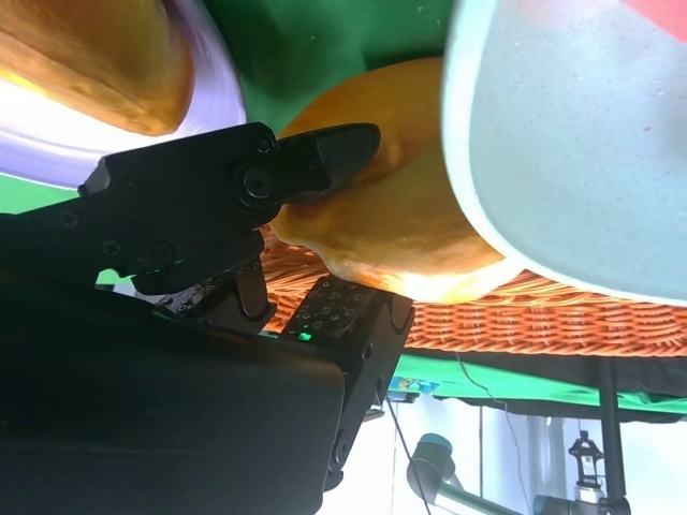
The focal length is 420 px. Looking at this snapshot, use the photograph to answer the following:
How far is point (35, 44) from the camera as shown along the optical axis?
9.6 centimetres

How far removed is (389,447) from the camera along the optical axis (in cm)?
194.1

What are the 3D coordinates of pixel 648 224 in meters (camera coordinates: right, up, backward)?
(0.098, 0.010, -0.135)

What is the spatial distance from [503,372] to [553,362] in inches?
3.30

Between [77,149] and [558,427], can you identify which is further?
[558,427]

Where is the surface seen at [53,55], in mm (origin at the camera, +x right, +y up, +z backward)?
(-70, 48, -99)

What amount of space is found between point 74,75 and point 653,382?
2.737 ft

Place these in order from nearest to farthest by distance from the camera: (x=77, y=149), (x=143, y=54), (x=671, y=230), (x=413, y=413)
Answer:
(x=143, y=54) < (x=671, y=230) < (x=77, y=149) < (x=413, y=413)

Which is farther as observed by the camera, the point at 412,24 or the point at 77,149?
the point at 77,149

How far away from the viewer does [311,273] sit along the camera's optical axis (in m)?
0.172

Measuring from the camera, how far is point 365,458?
1.968 meters

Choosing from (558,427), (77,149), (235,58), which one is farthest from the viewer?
(558,427)

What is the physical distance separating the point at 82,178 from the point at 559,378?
29.22 inches

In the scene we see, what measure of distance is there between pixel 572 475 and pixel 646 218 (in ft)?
4.993

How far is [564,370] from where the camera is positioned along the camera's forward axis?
70.7 cm

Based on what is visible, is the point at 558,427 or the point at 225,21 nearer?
the point at 225,21

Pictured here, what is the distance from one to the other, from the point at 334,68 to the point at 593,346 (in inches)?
10.31

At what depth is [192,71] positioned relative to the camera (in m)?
0.147

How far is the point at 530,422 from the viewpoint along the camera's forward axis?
1.522m

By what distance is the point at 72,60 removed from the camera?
10.1cm

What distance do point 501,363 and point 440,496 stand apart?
2.591 ft

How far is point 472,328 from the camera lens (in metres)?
0.316

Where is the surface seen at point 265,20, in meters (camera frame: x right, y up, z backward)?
(-0.029, 0.084, -0.147)
